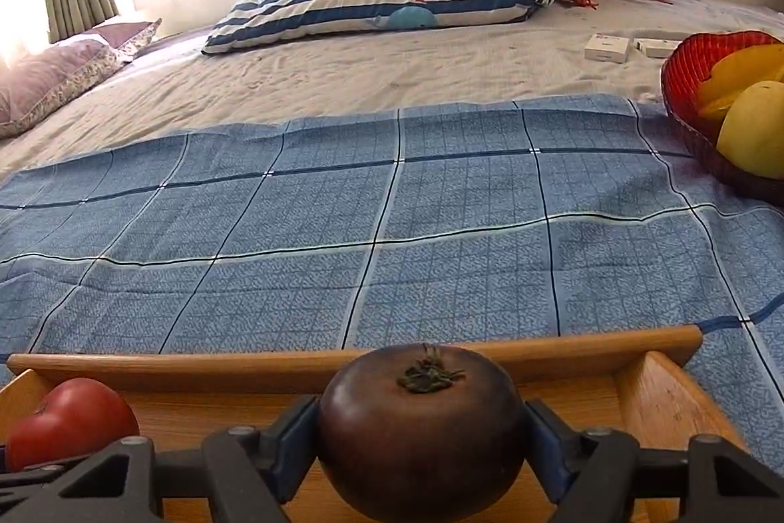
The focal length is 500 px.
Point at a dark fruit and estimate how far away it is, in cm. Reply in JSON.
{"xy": [421, 435], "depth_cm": 10.8}
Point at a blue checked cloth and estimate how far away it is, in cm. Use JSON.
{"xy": [295, 228], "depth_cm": 31.9}
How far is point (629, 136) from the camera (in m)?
0.38
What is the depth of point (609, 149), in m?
0.37
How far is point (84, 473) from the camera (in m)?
0.07
